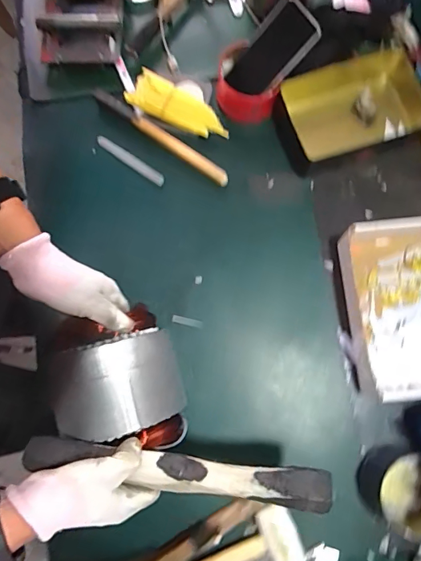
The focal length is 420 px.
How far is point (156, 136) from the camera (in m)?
0.691
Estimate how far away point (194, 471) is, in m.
0.428
